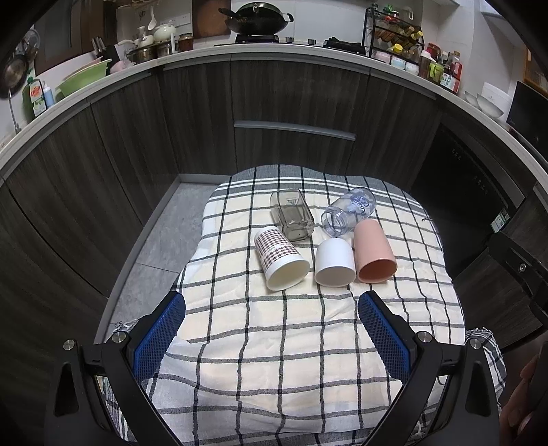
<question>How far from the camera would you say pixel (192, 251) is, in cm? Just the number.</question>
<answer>94.5</answer>
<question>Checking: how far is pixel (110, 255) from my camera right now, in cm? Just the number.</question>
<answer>67.9</answer>
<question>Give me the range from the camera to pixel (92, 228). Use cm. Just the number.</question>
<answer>56.4</answer>
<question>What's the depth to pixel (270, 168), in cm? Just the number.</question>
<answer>56.5</answer>
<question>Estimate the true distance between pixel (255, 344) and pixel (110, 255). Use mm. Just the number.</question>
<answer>759</answer>
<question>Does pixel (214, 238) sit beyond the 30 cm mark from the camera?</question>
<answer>yes</answer>
